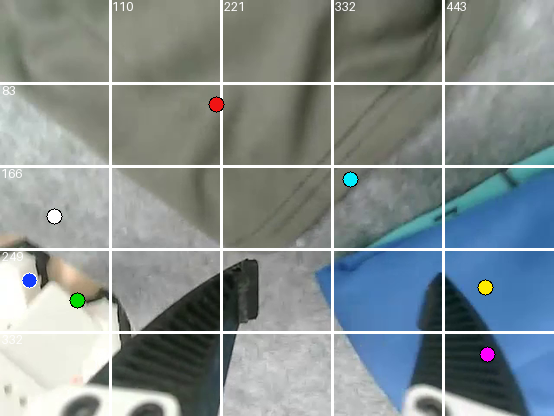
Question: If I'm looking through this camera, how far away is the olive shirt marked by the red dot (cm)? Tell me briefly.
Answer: 18.4 cm from the camera.

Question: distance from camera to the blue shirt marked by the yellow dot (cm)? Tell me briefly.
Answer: The camera is 16.8 cm from the blue shirt marked by the yellow dot.

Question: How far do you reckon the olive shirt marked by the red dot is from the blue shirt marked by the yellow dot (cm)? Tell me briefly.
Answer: That's roughly 14.6 cm.

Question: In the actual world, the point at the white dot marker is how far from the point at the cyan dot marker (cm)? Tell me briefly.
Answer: Around 16.6 cm, point to point.

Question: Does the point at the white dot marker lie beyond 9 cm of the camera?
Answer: yes

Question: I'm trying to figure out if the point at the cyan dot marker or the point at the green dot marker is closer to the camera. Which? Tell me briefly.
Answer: The point at the cyan dot marker is nearer the lens.

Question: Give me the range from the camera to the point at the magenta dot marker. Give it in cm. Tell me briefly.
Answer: It's roughly 8.7 cm from the lens.

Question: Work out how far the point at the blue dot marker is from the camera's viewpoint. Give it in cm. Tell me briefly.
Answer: The point at the blue dot marker sits about 23.5 cm away.

